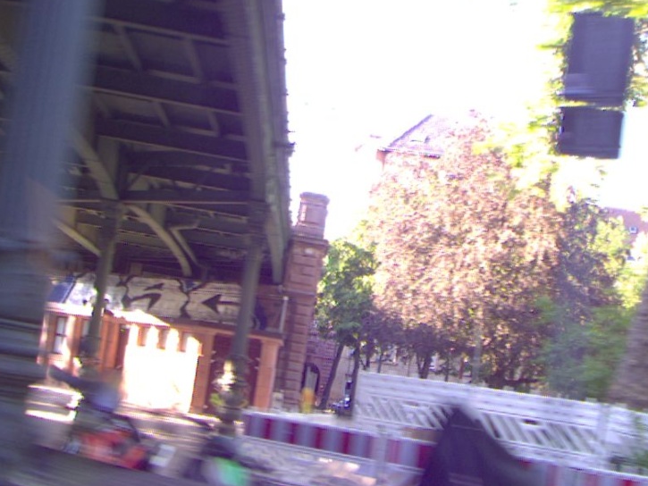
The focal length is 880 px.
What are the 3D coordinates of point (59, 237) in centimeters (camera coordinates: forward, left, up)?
(388, 113, 2)

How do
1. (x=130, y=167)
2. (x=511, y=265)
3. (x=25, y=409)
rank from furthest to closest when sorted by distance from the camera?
(x=511, y=265) > (x=130, y=167) > (x=25, y=409)

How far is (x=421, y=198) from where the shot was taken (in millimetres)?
41632

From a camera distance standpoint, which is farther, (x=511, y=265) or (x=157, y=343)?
(x=511, y=265)

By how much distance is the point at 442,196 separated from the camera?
38.0m

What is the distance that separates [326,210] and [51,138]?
27.1 metres

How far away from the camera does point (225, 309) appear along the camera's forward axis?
31.4 m

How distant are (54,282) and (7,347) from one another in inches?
13.8

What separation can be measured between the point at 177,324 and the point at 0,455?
24668mm

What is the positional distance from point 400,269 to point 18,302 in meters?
34.1

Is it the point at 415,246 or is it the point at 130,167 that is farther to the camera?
the point at 415,246

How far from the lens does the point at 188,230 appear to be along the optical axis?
25.7 metres

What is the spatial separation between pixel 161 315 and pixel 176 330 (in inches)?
208

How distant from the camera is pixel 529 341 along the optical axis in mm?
33349

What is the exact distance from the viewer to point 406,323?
1532 inches

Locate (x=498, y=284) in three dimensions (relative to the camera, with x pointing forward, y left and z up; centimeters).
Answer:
(3807, -759, -173)

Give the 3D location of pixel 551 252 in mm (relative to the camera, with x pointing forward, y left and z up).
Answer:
(33550, -8719, -356)

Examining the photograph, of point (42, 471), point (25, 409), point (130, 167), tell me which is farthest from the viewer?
point (130, 167)

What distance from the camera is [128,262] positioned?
3765cm

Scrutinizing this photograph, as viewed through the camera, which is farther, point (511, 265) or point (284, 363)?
point (511, 265)

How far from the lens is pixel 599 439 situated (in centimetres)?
1235

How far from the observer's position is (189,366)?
2751 cm

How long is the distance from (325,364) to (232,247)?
158 ft
